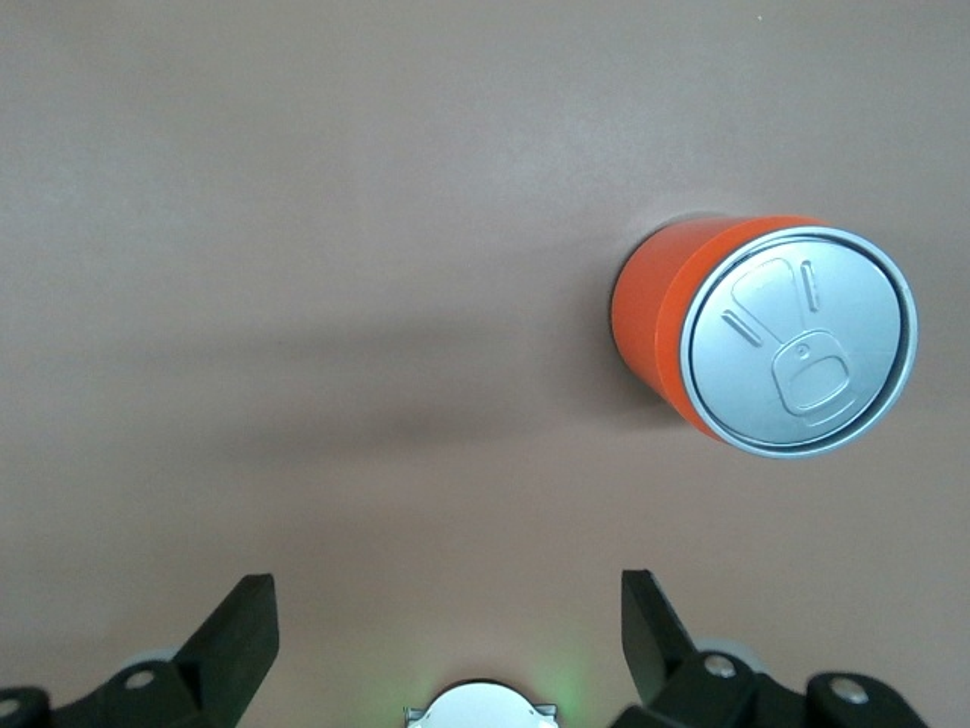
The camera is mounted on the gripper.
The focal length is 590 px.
1. How far off is the orange can at pixel column 769, row 326 from the hand's fingertips (centimeters)? No need to be exact.
33 centimetres
